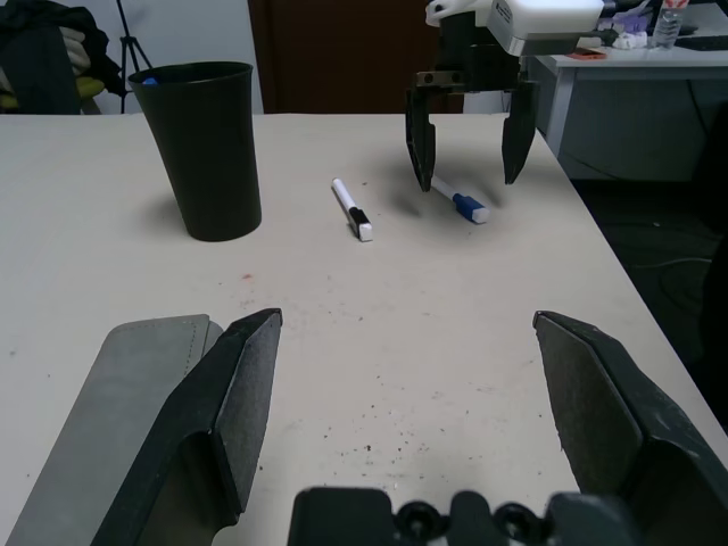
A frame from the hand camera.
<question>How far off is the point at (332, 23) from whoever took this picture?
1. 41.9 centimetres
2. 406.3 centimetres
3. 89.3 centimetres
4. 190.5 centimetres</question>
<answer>4</answer>
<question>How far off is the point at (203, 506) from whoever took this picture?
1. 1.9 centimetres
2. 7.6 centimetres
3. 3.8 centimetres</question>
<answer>2</answer>
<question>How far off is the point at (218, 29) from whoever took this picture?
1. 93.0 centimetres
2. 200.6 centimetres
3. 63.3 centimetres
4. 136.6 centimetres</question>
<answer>2</answer>
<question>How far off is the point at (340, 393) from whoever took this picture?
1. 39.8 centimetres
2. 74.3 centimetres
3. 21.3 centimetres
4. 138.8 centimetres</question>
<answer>3</answer>
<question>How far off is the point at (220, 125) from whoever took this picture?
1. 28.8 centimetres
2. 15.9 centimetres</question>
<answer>1</answer>
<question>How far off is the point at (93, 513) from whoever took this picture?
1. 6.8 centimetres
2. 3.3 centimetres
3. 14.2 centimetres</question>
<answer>3</answer>
